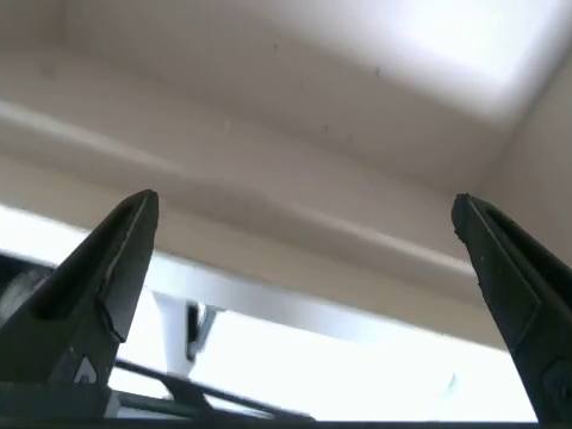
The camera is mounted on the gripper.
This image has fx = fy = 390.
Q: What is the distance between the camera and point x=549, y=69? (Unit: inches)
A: 10.3 inches
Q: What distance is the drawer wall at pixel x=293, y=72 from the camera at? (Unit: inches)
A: 10.8 inches
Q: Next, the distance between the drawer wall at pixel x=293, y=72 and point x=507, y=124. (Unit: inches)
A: 6.4 inches
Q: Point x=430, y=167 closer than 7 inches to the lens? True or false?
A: false
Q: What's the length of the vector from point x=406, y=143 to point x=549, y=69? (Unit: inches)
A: 4.0 inches
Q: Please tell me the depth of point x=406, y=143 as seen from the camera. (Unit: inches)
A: 11.8 inches
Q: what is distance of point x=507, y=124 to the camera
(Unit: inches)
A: 11.5 inches
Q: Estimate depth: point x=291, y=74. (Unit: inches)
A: 10.9 inches
